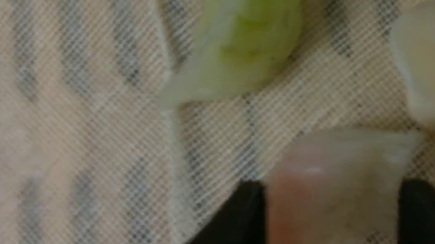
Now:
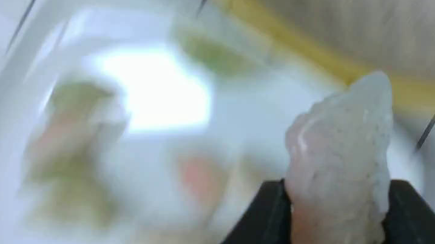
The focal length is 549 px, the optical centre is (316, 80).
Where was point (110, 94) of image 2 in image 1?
out of view
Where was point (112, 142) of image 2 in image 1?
out of view
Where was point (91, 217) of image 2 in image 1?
out of view
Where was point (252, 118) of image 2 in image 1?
out of view
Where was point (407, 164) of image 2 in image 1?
out of view
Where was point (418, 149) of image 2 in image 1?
out of view
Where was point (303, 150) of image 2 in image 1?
moved
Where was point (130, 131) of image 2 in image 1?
out of view
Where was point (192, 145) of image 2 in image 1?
out of view
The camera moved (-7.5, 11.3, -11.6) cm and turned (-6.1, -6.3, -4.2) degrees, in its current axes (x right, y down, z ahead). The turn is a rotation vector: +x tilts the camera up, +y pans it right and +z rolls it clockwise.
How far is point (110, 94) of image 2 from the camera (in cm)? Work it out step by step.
In image 1: out of view, so can't triangulate
Depth ≈ 31.9 cm
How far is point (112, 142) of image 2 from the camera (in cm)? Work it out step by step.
In image 1: out of view, so can't triangulate
Depth ≈ 31.7 cm
